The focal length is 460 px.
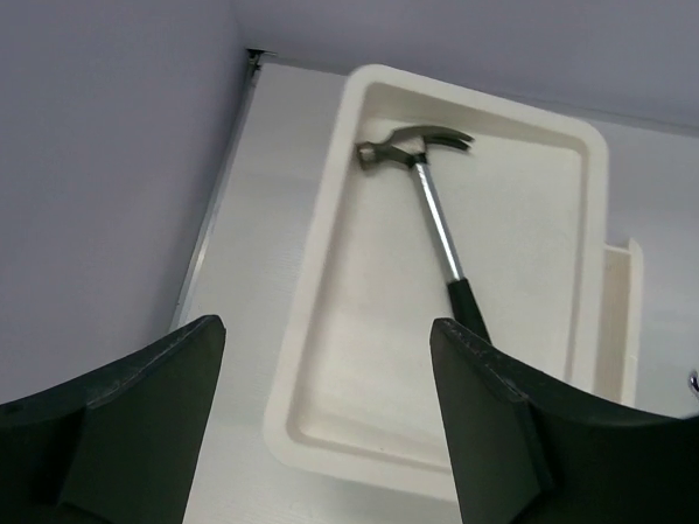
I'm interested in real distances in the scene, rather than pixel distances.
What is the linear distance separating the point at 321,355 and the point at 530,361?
0.136 m

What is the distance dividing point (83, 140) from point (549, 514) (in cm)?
43.5

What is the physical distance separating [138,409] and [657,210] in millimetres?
664

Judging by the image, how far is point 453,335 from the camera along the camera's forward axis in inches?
4.85

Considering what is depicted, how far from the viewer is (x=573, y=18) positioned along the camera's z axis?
501 mm

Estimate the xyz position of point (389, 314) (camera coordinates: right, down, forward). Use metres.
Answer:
(0.026, 0.035, 0.306)

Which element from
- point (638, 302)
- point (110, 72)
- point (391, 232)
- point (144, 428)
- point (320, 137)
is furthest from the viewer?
point (320, 137)

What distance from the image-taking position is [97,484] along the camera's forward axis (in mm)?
73

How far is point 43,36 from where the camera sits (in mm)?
329

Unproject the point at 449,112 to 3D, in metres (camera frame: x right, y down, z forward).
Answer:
(0.071, -0.106, 0.327)

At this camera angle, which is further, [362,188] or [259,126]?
[259,126]

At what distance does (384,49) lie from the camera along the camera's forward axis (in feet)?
1.988

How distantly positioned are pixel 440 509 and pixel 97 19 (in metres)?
0.576

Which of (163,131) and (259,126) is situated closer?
(163,131)

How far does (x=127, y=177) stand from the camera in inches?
17.81

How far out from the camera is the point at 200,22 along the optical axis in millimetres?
523

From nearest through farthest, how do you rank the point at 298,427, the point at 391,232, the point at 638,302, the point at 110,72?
the point at 298,427, the point at 391,232, the point at 110,72, the point at 638,302

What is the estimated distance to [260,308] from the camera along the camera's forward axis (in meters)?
0.557

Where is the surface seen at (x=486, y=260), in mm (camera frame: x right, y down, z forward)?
(93, -1, 314)

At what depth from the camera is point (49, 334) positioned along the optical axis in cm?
39.2

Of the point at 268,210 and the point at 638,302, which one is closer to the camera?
the point at 638,302

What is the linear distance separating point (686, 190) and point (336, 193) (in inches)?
21.03

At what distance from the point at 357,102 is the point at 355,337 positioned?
15.8cm
